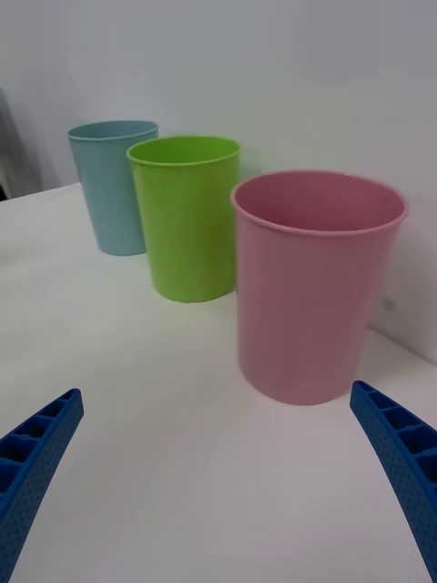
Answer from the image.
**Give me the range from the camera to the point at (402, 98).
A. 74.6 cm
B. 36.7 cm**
B. 36.7 cm

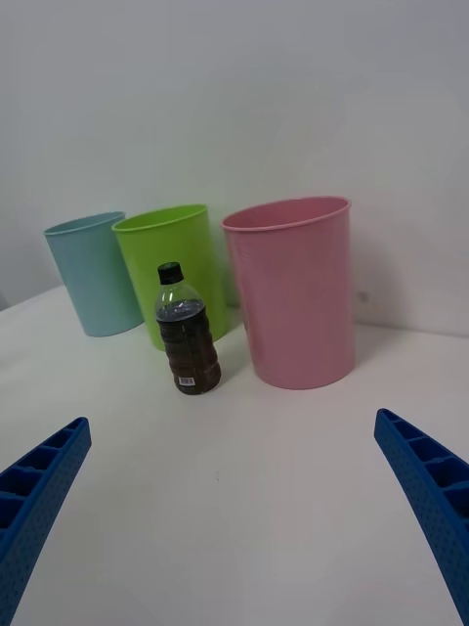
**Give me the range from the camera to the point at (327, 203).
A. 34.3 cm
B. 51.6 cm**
B. 51.6 cm

